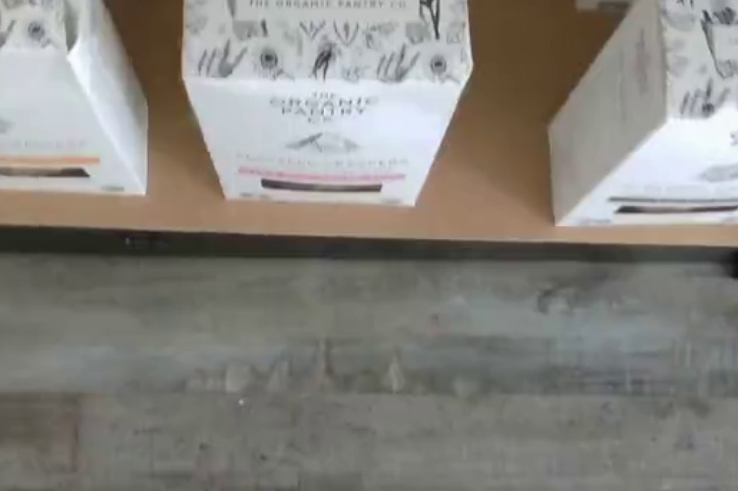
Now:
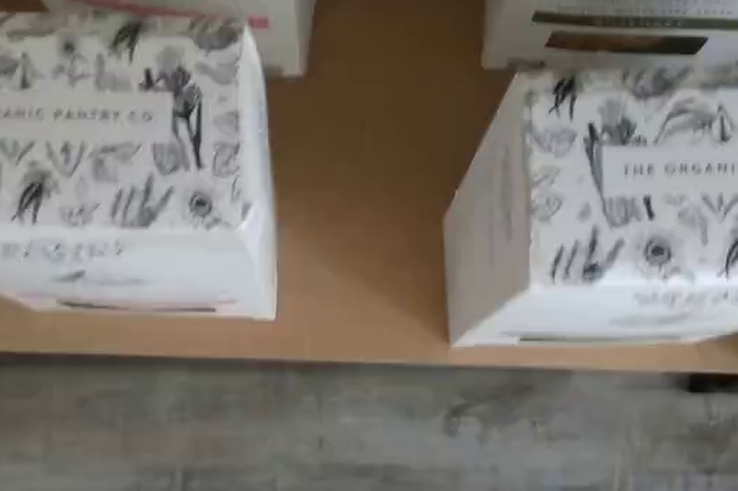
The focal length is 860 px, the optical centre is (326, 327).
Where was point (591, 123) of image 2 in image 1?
[705, 10]
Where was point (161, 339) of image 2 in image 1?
[325, 221]
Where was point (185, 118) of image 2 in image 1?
[428, 5]
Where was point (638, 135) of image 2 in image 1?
[737, 18]
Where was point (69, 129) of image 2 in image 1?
[348, 14]
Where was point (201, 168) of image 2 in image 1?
[439, 39]
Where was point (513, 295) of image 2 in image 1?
[651, 131]
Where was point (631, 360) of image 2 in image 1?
[697, 236]
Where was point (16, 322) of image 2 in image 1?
[211, 208]
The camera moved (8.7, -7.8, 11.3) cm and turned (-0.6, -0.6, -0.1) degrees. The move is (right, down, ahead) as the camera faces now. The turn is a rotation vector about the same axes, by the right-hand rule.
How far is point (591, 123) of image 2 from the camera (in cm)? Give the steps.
Match in image 1: (705, 10)
Lens distortion: small
Without the rotation = (705, 10) rotated by (0.6, 0.6, 0.1) degrees = (718, -1)
Shift in x = 718 - 591 = 127 px
Pixels from centre = 718 - 326 = 392 px
Depth = (focal length * move right - pixels from centre * move ahead) / shift = (860 * 8.7 - 392 * 11.3) / 127 = (7482 - 4429.6) / 127 = 3052.4 / 127 = 24.0 cm
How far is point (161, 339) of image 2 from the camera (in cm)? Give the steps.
Match in image 1: (325, 221)
Lens distortion: small
Without the rotation = (325, 221) rotated by (0.6, 0.6, 0.1) degrees = (334, 212)
Shift in x = 334 - 161 = 173 px
Pixels from centre = 334 - 326 = 8 px
Depth = (focal length * move right - pixels from centre * move ahead) / shift = (860 * 8.7 - 8 * 11.3) / 173 = (7482 - 90.4) / 173 = 7391.6 / 173 = 42.7 cm
